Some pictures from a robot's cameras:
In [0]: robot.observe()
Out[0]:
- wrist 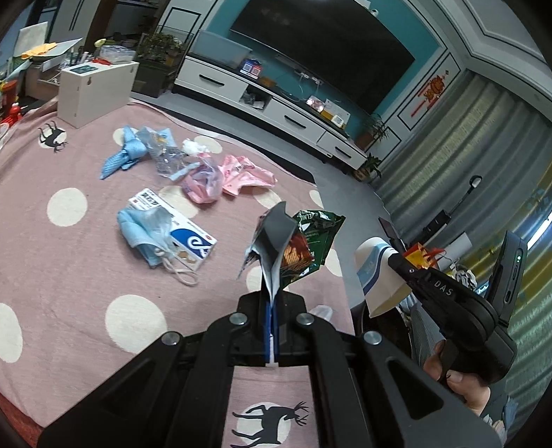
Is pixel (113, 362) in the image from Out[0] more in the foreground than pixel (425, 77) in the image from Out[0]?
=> Yes
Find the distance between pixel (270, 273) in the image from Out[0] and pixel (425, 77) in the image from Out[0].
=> 2.894 metres
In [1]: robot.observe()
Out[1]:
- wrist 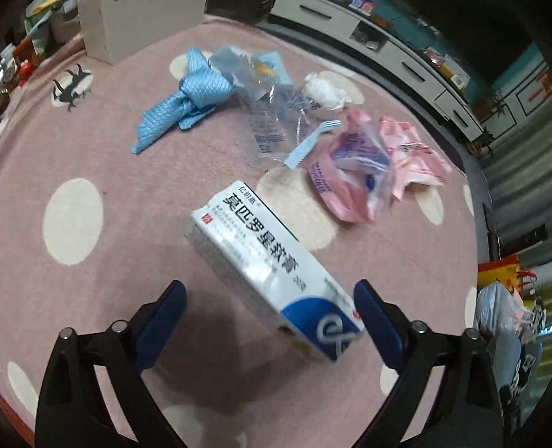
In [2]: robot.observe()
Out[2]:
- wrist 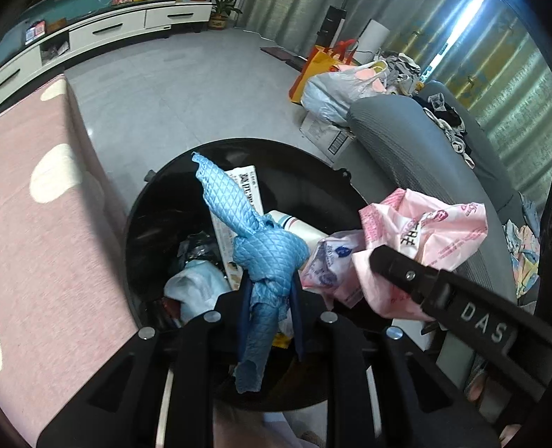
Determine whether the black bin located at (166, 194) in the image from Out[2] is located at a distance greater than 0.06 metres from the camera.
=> Yes
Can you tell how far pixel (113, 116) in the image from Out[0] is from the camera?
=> 0.343 metres
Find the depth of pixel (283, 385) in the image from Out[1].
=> 0.123 metres
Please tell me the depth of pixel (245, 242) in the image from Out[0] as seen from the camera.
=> 0.345 metres
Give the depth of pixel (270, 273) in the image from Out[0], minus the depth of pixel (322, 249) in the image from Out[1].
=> -0.064 metres
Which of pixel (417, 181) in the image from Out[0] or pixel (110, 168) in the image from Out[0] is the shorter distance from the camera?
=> Pixel (110, 168) in the image from Out[0]
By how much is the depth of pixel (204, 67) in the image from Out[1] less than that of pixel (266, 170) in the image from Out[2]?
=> 0.068 metres
